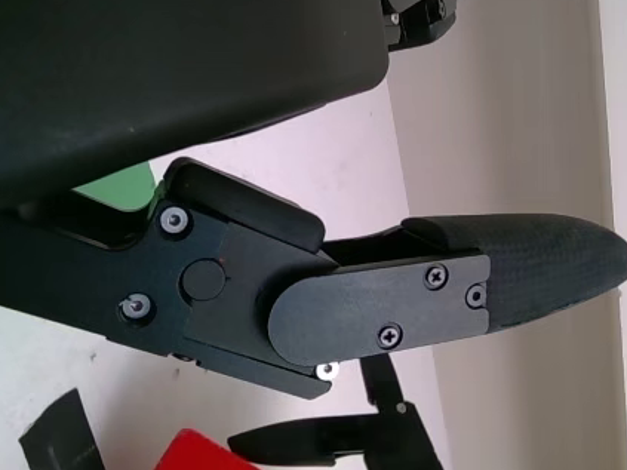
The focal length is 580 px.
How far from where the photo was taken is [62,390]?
0.219 meters

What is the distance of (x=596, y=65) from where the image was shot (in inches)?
17.67

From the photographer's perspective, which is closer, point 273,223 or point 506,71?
point 273,223

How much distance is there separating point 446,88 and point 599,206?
0.170 meters

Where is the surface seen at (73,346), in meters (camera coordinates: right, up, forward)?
(-0.091, -0.042, 0.225)

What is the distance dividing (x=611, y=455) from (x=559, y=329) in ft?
0.422

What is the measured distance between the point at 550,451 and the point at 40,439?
509mm

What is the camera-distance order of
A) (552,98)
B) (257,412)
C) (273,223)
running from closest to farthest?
(273,223) → (257,412) → (552,98)

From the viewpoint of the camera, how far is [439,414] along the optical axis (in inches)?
23.55

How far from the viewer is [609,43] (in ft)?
1.423

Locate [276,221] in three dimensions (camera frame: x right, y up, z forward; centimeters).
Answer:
(-0.5, 0.2, 8.0)

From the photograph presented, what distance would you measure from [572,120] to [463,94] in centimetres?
9.8

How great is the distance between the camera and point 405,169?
0.570 meters

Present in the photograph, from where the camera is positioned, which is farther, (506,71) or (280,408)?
(506,71)

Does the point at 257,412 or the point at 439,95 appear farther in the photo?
the point at 439,95

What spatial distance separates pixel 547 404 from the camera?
0.557 metres

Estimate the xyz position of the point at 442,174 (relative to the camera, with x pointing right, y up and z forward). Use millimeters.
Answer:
(124, 58, 552)

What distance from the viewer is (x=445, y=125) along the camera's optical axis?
536mm

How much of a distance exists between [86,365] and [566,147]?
0.421 metres

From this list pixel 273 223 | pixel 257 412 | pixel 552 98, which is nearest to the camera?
pixel 273 223

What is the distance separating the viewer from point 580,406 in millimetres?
539

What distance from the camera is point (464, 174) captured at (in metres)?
0.542

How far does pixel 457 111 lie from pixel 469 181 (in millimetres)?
66
